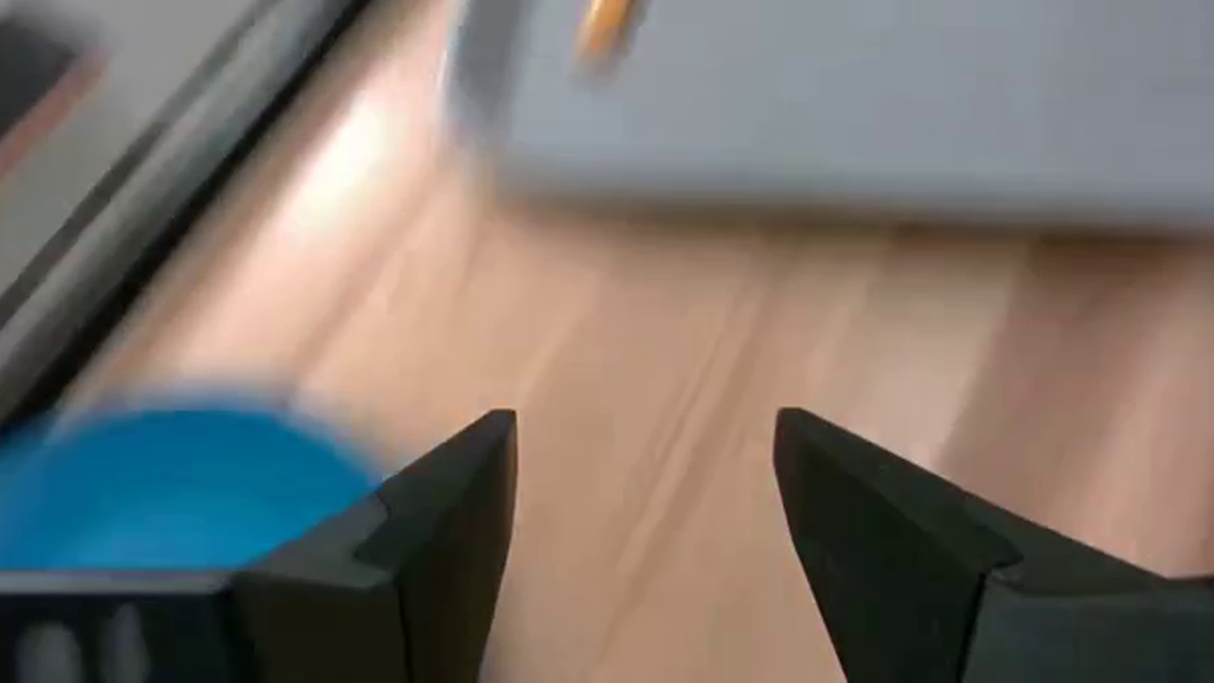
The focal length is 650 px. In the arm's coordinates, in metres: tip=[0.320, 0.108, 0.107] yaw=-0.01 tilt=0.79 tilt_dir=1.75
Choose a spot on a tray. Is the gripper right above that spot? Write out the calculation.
Tray: at (852, 93)
Spot straight below the gripper: (693, 528)
Offset right in the picture: about 0.076 m
Offset up in the picture: about 0.169 m
Picture right, in the arm's axes = (cos(yaw), sin(yaw)) = (cos(-0.01), sin(-0.01)) = (1.000, -0.010)
Picture up, in the arm's axes = (-sin(yaw), cos(yaw)) = (0.010, 1.000)
Move = offset right * picture right + offset up * picture up = 0.076 * (1.000, -0.010) + 0.169 * (0.010, 1.000) = (0.078, 0.168) m
New position = tip + move = (0.320, 0.108) + (0.078, 0.168) = (0.398, 0.276) m
Length of the move = sqrt(0.078^2 + 0.168^2) = 0.185 m
Lined up (within 0.02 m)? 0.185 >= 0.02, so no
